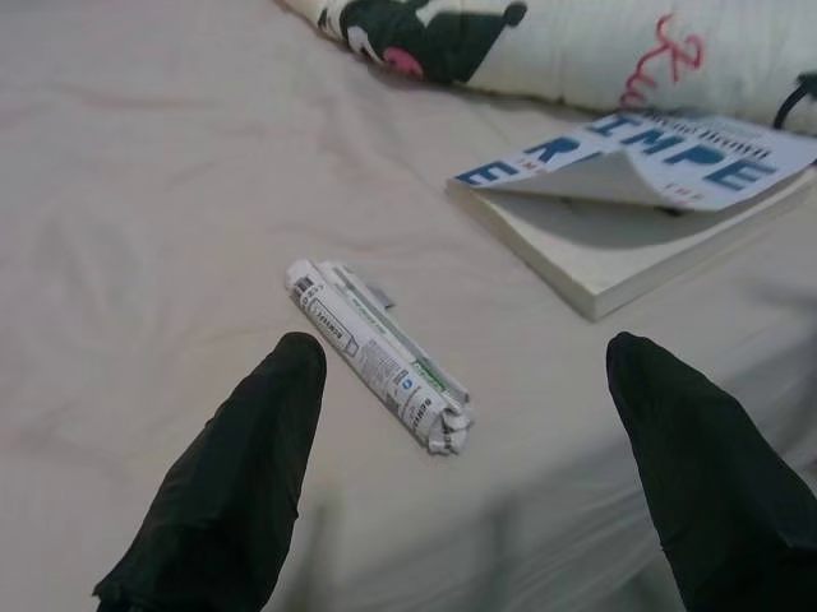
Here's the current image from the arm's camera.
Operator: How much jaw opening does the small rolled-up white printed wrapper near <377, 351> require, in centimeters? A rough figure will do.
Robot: 3
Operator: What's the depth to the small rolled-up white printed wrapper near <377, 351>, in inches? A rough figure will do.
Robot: 11
